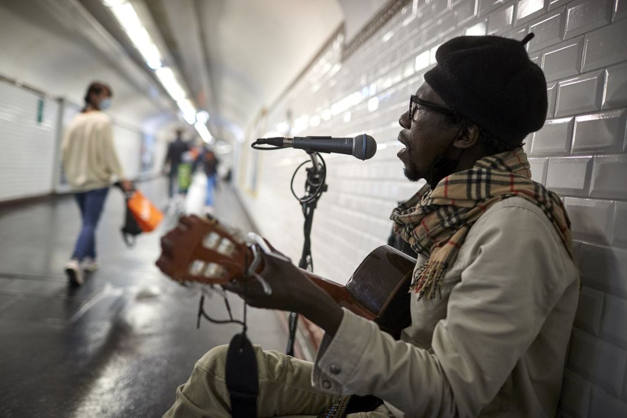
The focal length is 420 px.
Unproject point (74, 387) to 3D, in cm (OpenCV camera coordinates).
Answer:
(-134, 100, 236)

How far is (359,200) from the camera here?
10.1ft

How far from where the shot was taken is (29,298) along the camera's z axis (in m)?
3.54

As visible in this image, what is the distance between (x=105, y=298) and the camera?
3805mm

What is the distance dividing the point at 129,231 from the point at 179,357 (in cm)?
183

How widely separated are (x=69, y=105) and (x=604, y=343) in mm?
12848

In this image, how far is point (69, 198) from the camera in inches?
451

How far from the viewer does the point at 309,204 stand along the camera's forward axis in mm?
1917

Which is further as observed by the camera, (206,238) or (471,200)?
(471,200)

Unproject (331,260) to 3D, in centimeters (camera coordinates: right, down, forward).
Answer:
(15, 43, 353)

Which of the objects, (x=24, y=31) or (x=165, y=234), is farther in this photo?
(x=24, y=31)

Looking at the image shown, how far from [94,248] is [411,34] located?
376 centimetres

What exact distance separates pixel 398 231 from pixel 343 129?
250 centimetres

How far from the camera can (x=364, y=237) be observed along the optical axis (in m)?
2.86

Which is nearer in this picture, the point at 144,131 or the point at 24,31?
the point at 24,31

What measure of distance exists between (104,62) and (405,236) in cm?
1105

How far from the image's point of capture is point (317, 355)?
1001 mm

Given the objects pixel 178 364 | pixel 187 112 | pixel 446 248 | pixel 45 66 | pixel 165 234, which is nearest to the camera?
pixel 165 234

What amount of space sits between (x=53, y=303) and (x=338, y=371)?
11.2ft

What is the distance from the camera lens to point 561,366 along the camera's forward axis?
112cm

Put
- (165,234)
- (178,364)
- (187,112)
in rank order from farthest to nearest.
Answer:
(187,112) → (178,364) → (165,234)

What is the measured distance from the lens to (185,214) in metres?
0.85

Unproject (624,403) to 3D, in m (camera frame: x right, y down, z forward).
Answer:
(0.81, 0.50, 1.10)
